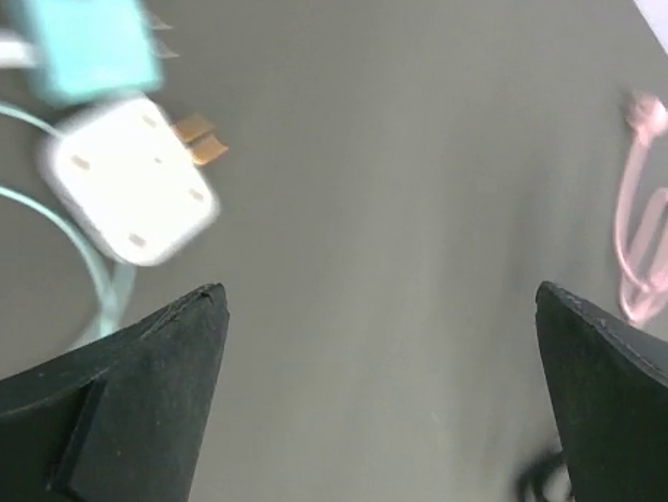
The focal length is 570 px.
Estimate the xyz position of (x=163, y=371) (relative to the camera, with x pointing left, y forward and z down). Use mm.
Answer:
(32, 113, 23)

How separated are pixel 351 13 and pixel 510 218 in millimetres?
213

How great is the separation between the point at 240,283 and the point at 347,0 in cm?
18.1

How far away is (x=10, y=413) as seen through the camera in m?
0.072

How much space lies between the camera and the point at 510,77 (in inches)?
17.56

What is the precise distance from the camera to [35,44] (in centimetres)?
22.0

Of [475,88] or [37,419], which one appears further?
[475,88]

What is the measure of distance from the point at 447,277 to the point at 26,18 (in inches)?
11.74

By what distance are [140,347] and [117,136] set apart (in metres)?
0.167

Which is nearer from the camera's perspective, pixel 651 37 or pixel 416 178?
pixel 416 178

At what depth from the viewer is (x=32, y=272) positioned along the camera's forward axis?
0.813 ft

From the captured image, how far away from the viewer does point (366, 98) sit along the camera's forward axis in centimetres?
35.4

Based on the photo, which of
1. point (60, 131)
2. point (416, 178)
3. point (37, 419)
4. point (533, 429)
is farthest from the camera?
point (533, 429)

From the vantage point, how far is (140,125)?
0.253m

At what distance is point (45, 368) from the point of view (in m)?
0.096

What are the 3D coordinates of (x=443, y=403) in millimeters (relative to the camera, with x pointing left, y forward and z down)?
(-81, 419, 112)

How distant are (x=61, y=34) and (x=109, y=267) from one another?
0.332 feet

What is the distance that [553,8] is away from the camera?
48.1cm

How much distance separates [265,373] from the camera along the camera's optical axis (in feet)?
1.059

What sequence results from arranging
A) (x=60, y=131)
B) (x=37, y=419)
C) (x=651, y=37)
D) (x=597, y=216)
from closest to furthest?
(x=37, y=419) < (x=60, y=131) < (x=597, y=216) < (x=651, y=37)

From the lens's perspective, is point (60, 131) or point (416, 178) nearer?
point (60, 131)

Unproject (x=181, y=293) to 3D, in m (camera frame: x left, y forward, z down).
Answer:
(0.075, 0.289, 0.021)

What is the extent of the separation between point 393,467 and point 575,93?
0.369 meters
